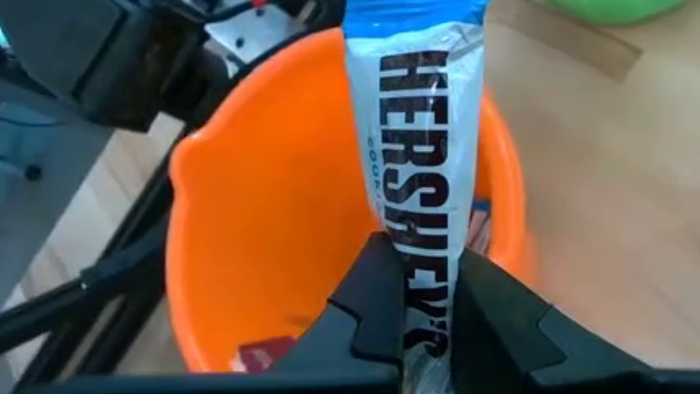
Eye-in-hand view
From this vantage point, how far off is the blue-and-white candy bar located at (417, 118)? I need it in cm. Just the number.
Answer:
8.4
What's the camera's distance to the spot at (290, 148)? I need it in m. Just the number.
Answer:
0.272
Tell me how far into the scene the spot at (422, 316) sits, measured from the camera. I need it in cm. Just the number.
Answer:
9.2
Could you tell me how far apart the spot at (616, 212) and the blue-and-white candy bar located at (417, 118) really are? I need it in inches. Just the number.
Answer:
9.0
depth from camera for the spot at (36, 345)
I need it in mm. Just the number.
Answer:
528
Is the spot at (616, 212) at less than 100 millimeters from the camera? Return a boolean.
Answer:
False
